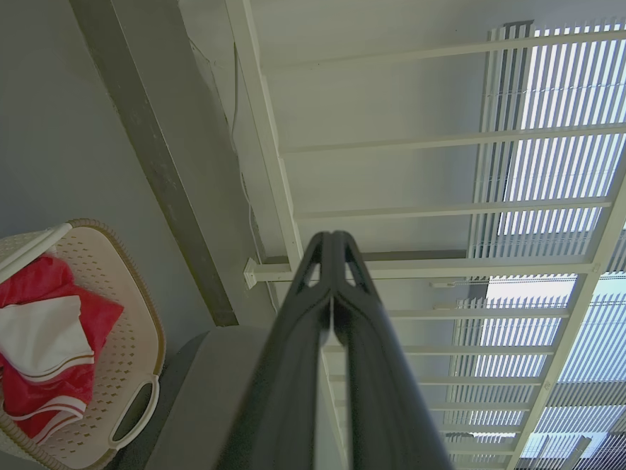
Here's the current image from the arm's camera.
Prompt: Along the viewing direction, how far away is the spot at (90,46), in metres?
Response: Close to 0.598 m.

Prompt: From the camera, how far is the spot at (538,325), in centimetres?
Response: Approximately 116.4 cm.

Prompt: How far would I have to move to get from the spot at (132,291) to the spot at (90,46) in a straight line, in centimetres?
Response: About 44.3 cm, straight-line.

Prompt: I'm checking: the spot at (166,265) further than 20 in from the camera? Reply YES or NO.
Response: YES

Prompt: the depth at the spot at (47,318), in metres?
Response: The spot at (47,318) sits about 0.440 m away.

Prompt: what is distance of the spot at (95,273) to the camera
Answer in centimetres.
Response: Around 50.9 cm.

